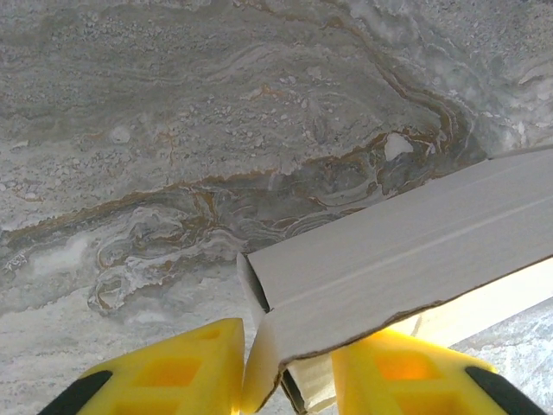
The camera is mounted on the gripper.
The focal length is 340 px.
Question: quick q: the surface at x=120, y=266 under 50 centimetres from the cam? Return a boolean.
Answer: true

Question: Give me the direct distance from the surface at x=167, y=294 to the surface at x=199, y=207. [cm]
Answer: 6.1 centimetres

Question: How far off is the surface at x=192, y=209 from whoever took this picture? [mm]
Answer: 214 millimetres

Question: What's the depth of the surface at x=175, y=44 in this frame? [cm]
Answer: 19.9 centimetres

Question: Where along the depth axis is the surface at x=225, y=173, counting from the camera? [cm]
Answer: 21.5 centimetres

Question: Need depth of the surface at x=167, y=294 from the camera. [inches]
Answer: 8.6 inches

